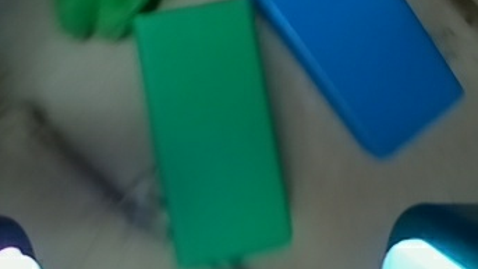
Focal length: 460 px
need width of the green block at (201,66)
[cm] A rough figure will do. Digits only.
3
